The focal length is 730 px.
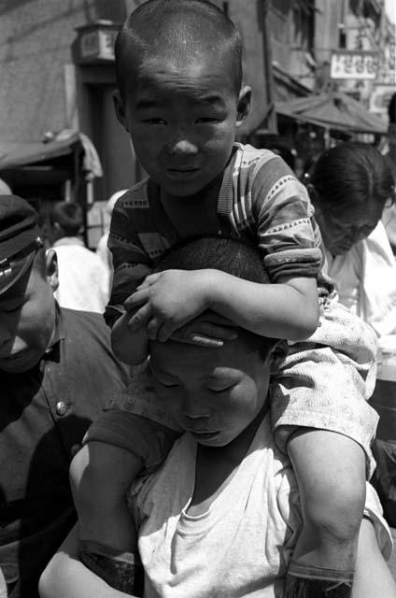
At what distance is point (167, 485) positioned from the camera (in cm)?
177

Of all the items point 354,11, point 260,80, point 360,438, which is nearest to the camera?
point 360,438

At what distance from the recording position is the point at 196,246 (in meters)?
1.65

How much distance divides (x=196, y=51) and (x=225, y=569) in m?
1.15

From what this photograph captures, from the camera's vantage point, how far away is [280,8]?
19422 millimetres

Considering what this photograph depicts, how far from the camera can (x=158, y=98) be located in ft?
5.40

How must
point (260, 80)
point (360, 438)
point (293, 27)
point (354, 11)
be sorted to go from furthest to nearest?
point (354, 11) > point (293, 27) > point (260, 80) > point (360, 438)

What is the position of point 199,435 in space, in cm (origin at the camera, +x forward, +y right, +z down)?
(164, 0, 31)

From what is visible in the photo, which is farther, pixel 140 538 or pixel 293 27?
pixel 293 27

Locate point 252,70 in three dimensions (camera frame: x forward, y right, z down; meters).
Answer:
(16.06, 1.21, -5.05)

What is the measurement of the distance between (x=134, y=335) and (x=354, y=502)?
1.93 feet

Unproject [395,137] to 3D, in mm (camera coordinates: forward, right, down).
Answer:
(4449, 1209, -986)

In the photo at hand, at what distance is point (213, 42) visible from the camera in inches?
65.7

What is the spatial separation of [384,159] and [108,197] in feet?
37.3

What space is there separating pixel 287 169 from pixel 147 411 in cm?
70

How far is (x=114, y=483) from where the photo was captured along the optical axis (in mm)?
1752

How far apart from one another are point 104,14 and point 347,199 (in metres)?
11.6

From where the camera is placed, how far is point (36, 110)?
1381 cm

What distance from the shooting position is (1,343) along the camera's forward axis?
2141mm

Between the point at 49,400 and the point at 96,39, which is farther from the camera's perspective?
the point at 96,39

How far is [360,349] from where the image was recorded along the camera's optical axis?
71.7 inches

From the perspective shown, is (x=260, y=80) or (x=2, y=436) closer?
(x=2, y=436)

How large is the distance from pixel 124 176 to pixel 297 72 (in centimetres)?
1019
